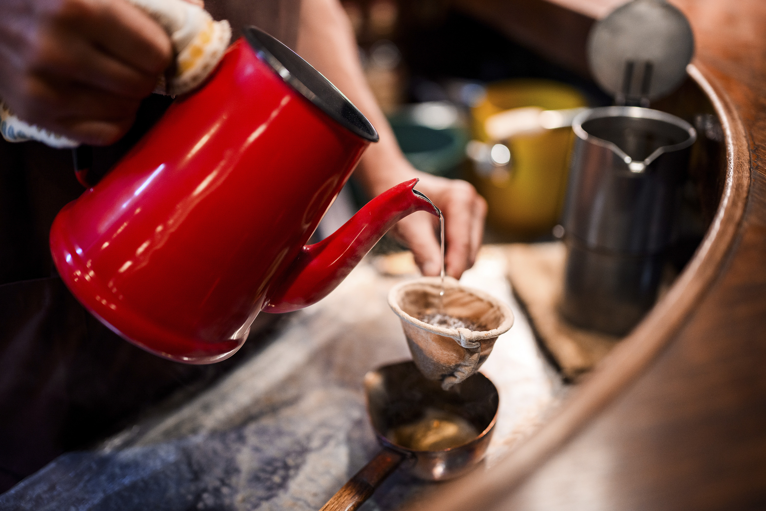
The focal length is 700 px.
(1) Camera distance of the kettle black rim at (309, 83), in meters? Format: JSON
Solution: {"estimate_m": 0.341}
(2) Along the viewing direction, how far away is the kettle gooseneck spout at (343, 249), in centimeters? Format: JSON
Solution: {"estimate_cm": 37.3}
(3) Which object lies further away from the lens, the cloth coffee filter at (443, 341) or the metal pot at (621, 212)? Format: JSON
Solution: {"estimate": "metal pot"}
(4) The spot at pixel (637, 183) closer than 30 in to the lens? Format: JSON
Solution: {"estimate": true}
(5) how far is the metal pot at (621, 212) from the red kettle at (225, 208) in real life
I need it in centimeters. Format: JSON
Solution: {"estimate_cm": 33.3}
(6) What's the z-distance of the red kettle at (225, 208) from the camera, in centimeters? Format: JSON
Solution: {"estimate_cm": 32.1}
